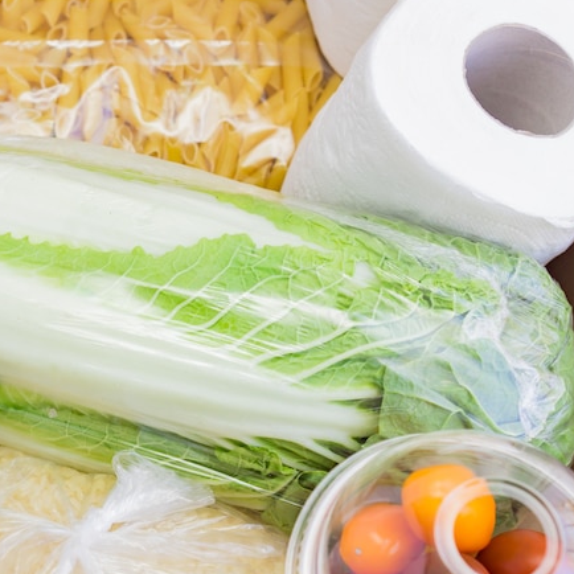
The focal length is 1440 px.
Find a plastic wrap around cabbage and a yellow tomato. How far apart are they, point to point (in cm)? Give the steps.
Plastic wrap around cabbage: pixel (201, 316), depth ≈ 53.4 cm
Yellow tomato: pixel (435, 493), depth ≈ 48.8 cm
Gap in the image plane ≈ 10.2 cm
Depth gap = 53.4 - 48.8 = 4.6 cm
Total distance = sqrt(gap in the image plane^2 + depth gap^2) = sqrt(10.2^2 + 4.6^2) = 11.2 cm
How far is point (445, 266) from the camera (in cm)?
54.9
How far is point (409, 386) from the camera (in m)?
0.533
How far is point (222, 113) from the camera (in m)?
0.658
